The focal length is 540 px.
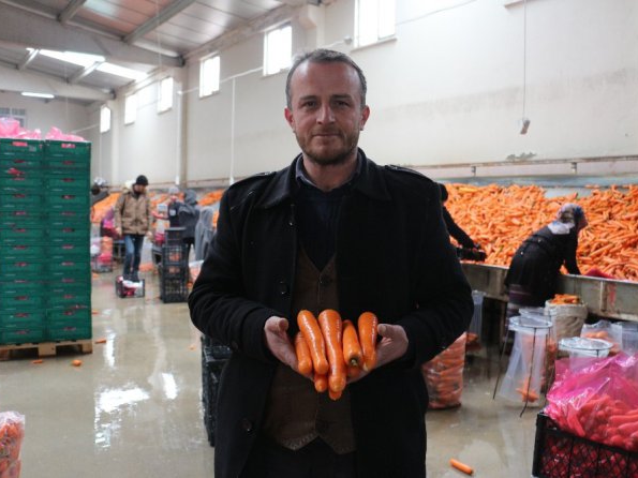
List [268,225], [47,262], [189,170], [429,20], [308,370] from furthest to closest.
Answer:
[189,170]
[429,20]
[47,262]
[268,225]
[308,370]

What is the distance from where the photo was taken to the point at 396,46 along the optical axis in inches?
417

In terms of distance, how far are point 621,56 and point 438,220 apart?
736 cm

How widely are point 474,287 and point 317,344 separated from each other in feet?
17.6

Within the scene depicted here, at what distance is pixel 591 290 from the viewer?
4970 millimetres

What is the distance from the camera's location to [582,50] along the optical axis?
7766mm

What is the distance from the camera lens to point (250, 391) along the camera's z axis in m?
1.47

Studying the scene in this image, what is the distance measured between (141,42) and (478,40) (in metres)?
11.6

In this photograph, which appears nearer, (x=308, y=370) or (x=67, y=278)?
(x=308, y=370)

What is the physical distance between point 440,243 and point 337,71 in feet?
1.81

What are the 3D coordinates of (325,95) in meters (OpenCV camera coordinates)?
(0.02, -0.37, 1.41)

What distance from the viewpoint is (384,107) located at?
11056mm

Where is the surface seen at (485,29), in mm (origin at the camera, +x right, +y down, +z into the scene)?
(2780, -3504, 8988)

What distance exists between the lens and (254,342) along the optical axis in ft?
4.54

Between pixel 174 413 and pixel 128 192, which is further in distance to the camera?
pixel 128 192

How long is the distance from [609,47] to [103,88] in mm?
21516

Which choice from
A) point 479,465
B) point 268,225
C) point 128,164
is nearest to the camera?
point 268,225

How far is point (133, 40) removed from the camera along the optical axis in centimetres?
1638

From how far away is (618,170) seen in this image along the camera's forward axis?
743 centimetres

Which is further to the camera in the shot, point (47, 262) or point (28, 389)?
point (47, 262)

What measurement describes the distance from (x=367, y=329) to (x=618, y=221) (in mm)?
6217

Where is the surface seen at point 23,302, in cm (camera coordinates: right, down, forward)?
(-311, 67, 577)

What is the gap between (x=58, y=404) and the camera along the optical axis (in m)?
4.54
